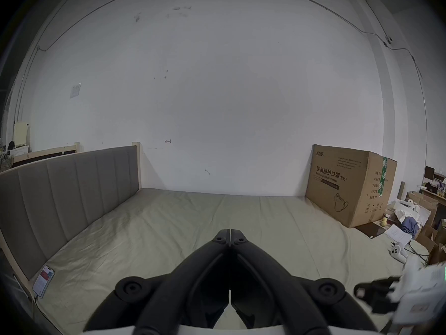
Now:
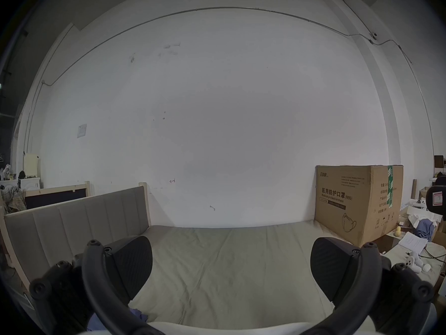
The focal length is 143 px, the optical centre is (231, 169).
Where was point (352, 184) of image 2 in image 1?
[348, 166]
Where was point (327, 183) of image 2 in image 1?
[322, 162]
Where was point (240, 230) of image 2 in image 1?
[233, 197]
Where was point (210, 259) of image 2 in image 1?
[205, 223]
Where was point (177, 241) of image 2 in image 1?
[169, 203]
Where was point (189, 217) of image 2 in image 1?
[182, 180]
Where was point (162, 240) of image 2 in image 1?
[154, 202]
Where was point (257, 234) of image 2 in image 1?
[250, 203]
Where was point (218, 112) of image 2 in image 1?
[224, 76]
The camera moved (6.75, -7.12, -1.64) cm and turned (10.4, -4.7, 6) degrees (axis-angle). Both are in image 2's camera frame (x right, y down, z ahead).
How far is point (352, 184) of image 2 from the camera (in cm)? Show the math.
Same point in image 1: (348, 166)
Lens distortion: too large to triangulate
Estimated depth ~ 69.0 cm
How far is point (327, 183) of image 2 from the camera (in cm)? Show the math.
Same point in image 1: (322, 162)
Lens distortion: too large to triangulate
Estimated depth ~ 98.3 cm
